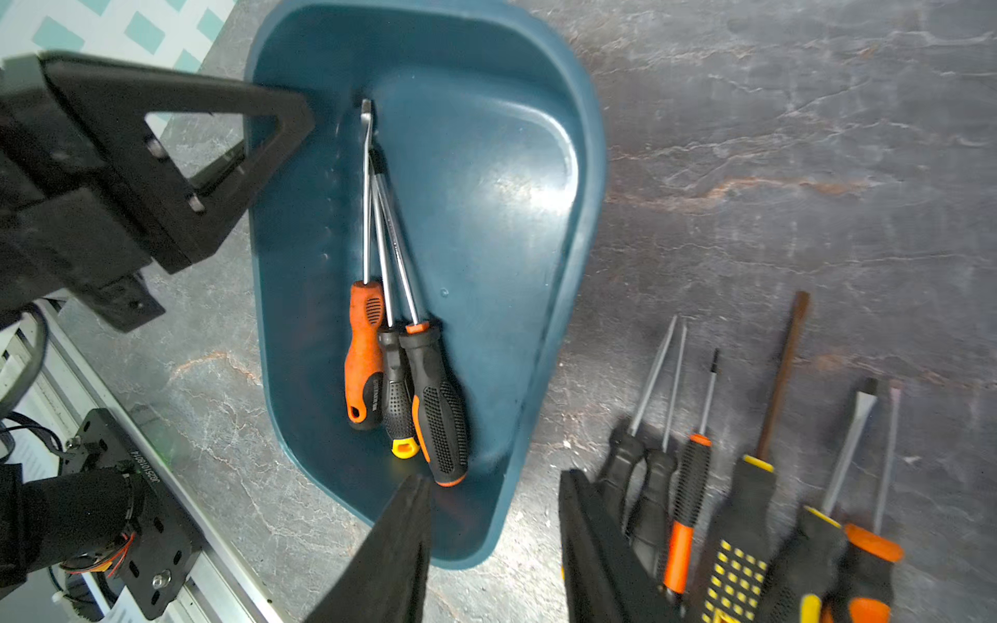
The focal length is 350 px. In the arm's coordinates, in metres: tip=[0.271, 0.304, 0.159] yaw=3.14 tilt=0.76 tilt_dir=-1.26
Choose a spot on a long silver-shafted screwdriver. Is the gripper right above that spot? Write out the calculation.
Long silver-shafted screwdriver: pixel (624, 457)
Spot straight below the gripper: (554, 443)
Gap right in the picture ~ 0.042 m
Gap up in the picture ~ -0.004 m
Picture right, in the arm's axes = (cos(yaw), sin(yaw)) = (cos(3.14), sin(3.14)) = (-1.000, 0.002)
Picture up, in the arm's axes = (-sin(yaw), cos(yaw)) = (-0.002, -1.000)
Move = gap right * picture right + gap up * picture up = 0.042 * (-1.000, 0.002) + (-0.004) * (-0.002, -1.000) = (-0.042, 0.004) m
Goal = tip + move = (0.271, 0.304) + (-0.042, 0.004) = (0.229, 0.308) m
Length of the move = sqrt((-0.042)**2 + 0.004**2) = 0.042 m
Lined up (within 0.02 m)? 0.042 >= 0.02, so no
